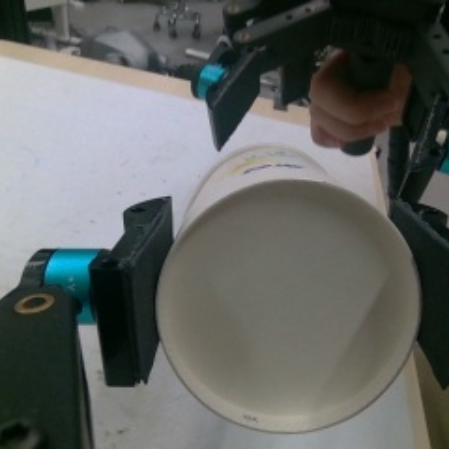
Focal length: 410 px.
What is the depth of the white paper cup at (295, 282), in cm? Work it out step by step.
Actual size ≈ 5.1 cm
Opposite edges: (204, 403), (360, 198)
Size in pixels = √((360 − 204)² + (403 − 198)²) = 258 px
Depth = focal length × actual size ÷ size in pixels = 410 × 5.1 ÷ 258 = 8.1 cm
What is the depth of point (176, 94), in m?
0.531
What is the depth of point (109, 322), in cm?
7.6
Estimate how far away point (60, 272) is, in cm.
7.5
